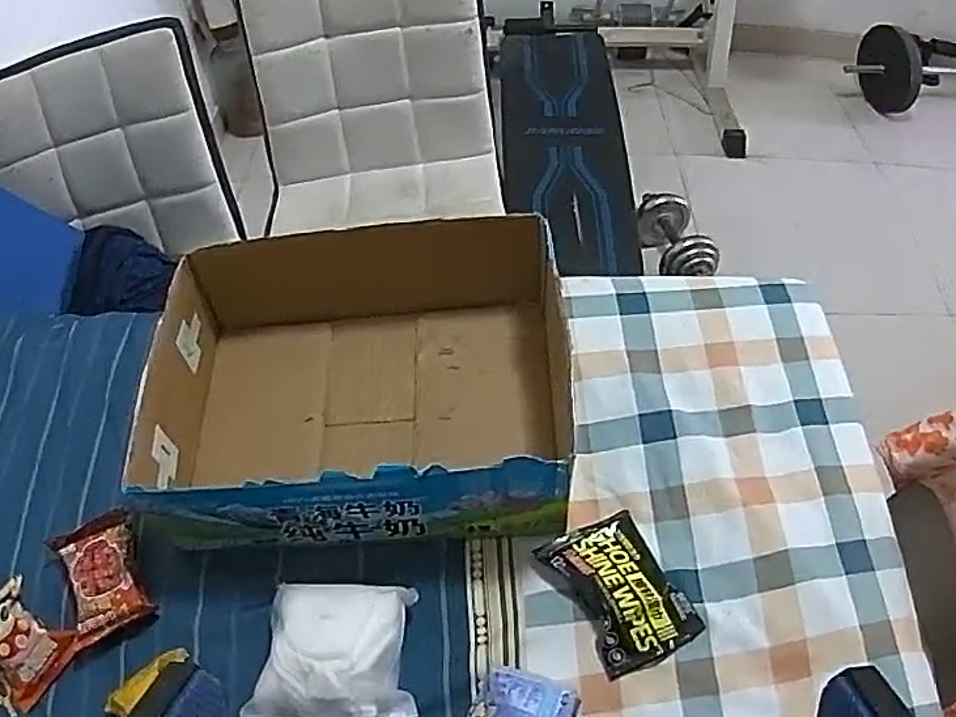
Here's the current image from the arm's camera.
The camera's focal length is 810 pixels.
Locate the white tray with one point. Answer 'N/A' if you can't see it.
N/A
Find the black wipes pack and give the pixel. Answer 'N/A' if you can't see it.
(620, 592)
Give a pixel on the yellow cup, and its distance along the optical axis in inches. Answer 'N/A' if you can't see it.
N/A
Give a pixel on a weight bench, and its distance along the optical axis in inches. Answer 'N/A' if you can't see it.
(563, 139), 70.1 in
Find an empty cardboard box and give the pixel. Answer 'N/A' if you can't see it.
(368, 376)
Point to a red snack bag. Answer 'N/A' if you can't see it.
(102, 575)
